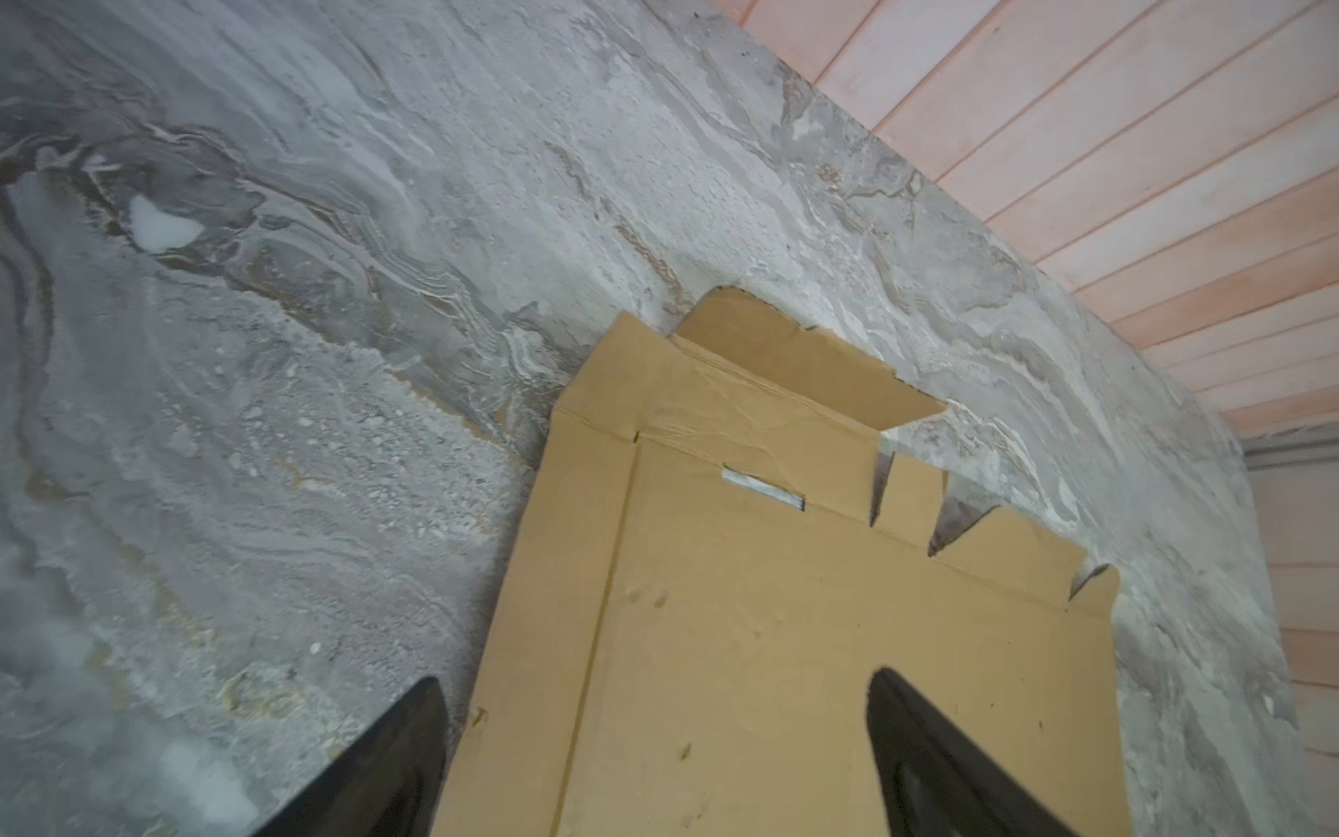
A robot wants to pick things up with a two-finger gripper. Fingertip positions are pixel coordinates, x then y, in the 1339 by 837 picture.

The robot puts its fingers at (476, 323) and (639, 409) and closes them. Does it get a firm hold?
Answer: No

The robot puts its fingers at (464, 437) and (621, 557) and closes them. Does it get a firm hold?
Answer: No

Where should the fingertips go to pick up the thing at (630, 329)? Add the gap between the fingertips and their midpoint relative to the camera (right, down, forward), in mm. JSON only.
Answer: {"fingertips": [[565, 330], [679, 425]], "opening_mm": 69, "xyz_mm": [-15, -23, 224]}

